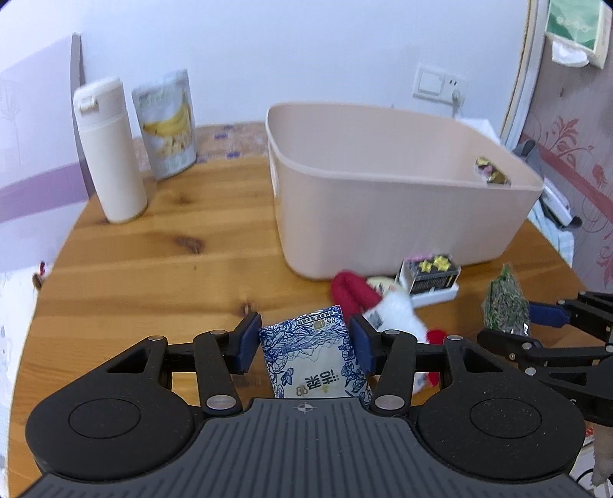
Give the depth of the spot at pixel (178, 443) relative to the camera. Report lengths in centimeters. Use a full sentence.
Along the camera's viewing axis, the spot at pixel (178, 443) is 4.4 cm out.
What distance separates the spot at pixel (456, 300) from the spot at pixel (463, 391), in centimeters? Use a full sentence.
A straight line from the spot at pixel (456, 300) to the spot at pixel (463, 391) would be 22.3 cm long.
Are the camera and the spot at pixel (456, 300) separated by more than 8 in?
Yes
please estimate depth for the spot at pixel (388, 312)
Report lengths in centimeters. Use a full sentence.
The depth of the spot at pixel (388, 312) is 17.9 cm.
